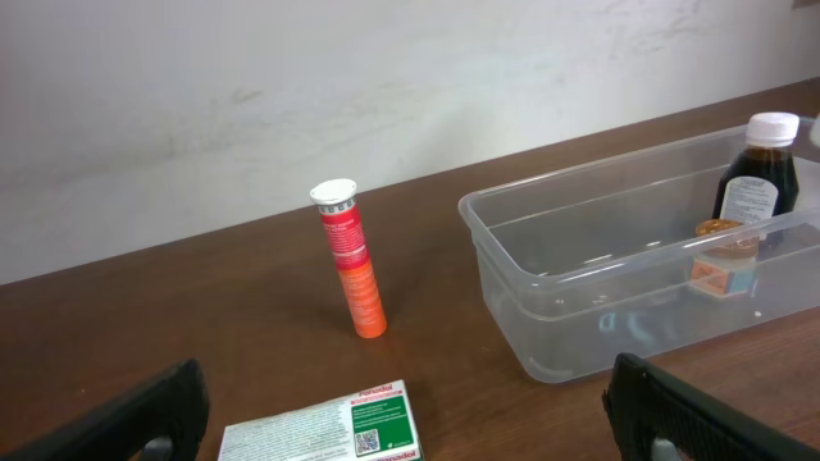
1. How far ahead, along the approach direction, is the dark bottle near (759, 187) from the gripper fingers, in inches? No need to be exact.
10 in
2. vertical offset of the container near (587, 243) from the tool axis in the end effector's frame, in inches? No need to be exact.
4 in down
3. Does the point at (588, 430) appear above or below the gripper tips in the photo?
below
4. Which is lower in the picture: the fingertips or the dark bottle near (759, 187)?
the fingertips
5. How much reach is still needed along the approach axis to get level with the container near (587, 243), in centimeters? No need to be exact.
27 cm
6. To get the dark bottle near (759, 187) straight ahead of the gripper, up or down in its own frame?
down
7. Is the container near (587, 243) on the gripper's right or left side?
right
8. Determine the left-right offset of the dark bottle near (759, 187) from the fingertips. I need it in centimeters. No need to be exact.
29 cm right
